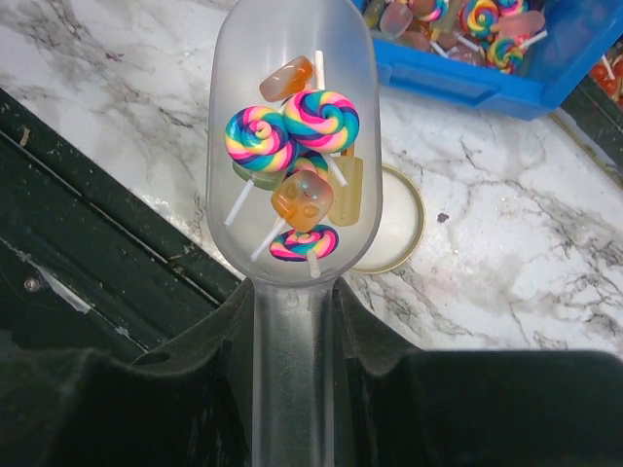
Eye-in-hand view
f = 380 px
Operator: What's the z-distance of the spot at <301, 188> from the camera? No need to be exact. Say it as you would aloud.
Robot: thirteen centimetres
Operator: Looking at this photo, what's the depth of the spot at <508, 215>? No need to be exact. Say it as you would aloud.
Robot: thirty centimetres
Operator: camera to the spot at <34, 168> distance pls
No need to be exact. Say it as you would aloud.
Robot: thirty-one centimetres
Operator: Find out if the spot at <43, 358> is farther than 2 centimetres from the camera
Return a boolean.
Robot: true
Operator: What distance is the spot at <204, 246> from the camera at? No need to be exact. Say it as you would aloud.
Robot: thirty-one centimetres
Operator: Depth estimate for the spot at <348, 276>, please. No need to be exact. Say it as you would aloud.
Robot: thirty-one centimetres
